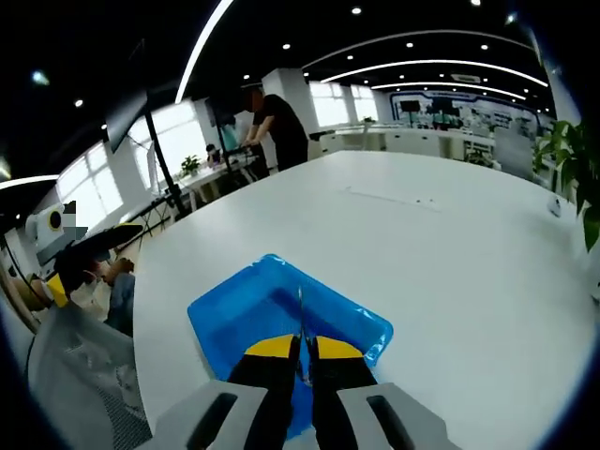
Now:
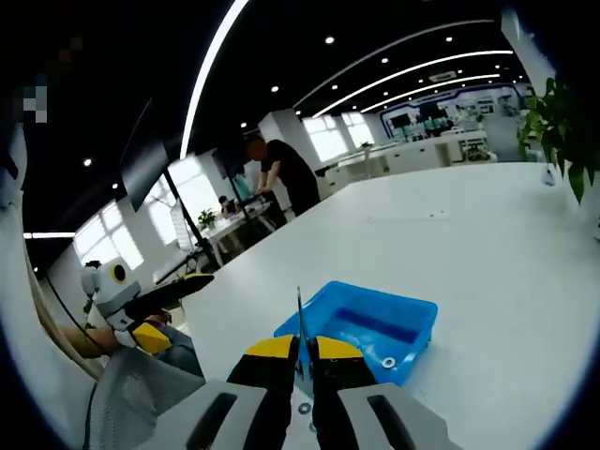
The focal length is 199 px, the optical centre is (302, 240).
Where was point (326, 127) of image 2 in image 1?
[332, 95]
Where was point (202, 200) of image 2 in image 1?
[189, 146]
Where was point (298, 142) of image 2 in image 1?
[299, 103]
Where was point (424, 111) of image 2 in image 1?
[436, 104]
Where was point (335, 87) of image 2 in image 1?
[350, 57]
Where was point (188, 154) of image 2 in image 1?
[185, 99]
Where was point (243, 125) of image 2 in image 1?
[246, 77]
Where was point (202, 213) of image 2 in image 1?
[187, 159]
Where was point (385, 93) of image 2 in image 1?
[401, 76]
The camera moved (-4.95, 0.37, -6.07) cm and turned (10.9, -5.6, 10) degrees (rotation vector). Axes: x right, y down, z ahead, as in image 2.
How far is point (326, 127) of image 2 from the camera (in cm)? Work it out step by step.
Same point in image 1: (332, 95)
Lens distortion: too large to triangulate
Estimated depth ≈ 522.1 cm
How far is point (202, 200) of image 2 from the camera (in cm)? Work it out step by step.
Same point in image 1: (189, 146)
Lens distortion: too large to triangulate
Estimated depth ≈ 401.8 cm
